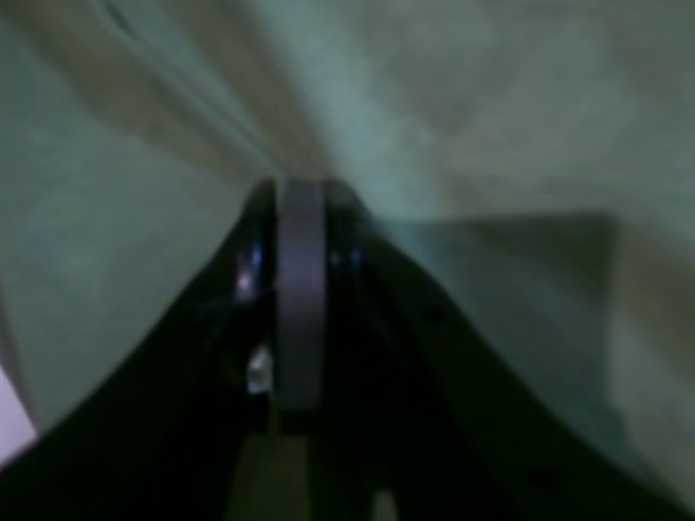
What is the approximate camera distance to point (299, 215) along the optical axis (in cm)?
9.9

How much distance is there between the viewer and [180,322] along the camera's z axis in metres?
0.077

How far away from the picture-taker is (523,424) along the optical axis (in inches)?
2.53

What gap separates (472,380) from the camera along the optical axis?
0.070 metres

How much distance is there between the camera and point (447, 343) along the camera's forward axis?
7.5cm

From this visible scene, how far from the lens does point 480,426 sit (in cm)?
6.4

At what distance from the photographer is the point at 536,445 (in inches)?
2.42

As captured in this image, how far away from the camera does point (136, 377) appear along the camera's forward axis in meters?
0.068

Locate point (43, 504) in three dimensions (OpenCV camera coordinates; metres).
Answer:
(-0.027, 0.022, 0.050)

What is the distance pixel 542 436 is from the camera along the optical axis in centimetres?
6.3
